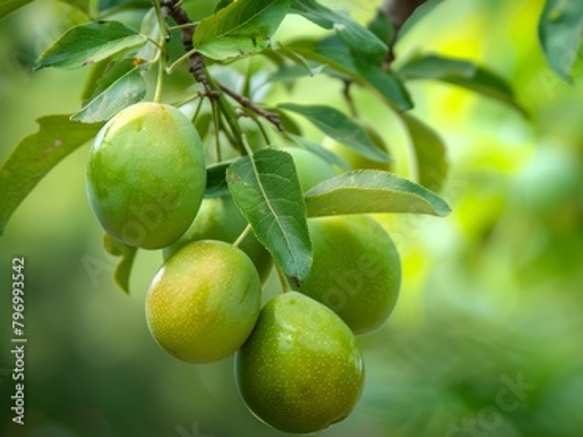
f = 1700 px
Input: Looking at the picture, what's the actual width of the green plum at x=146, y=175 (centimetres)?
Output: Approx. 3.5 cm.
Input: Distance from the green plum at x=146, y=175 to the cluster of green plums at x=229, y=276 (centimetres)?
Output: Approx. 4.0 cm.
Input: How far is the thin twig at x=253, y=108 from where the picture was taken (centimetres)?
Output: Approx. 57.9 cm.
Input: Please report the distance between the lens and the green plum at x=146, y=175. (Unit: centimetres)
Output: Approx. 50.6 cm.
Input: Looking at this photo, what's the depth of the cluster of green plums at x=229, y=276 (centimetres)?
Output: Approx. 51.6 cm.
